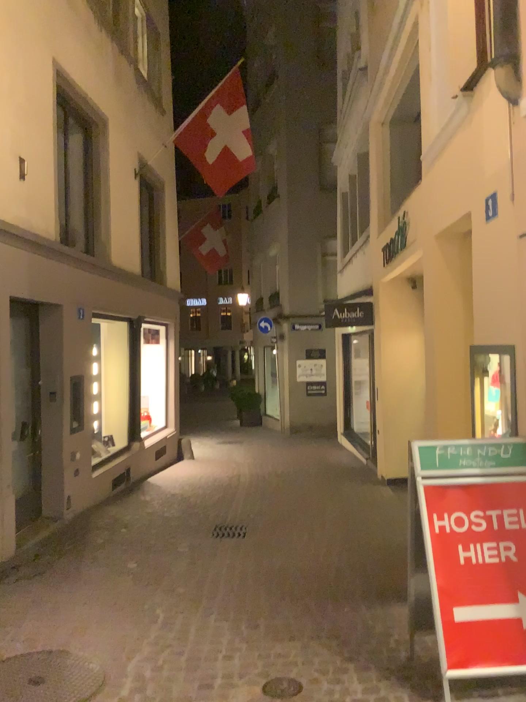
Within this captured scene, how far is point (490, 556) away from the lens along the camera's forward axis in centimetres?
288

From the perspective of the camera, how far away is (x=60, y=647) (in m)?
3.29

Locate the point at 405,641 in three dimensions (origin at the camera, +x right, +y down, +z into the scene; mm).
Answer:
(789, 1638, 3207)

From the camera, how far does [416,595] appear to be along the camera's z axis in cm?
347

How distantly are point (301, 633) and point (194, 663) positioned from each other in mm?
691

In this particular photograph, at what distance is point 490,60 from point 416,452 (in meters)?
2.16

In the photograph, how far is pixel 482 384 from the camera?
401cm

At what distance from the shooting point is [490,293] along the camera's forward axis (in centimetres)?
375

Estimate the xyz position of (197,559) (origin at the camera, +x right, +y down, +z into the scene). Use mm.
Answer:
(-550, 1837, 4965)

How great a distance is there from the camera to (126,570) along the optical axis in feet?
15.4

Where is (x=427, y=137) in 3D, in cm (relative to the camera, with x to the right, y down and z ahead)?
(130, -161, 457)

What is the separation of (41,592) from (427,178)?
436cm

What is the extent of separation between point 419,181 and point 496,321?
66.8 inches

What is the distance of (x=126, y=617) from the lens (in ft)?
12.3

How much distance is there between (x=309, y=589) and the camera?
419cm

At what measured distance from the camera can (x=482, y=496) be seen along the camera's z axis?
2.94 metres
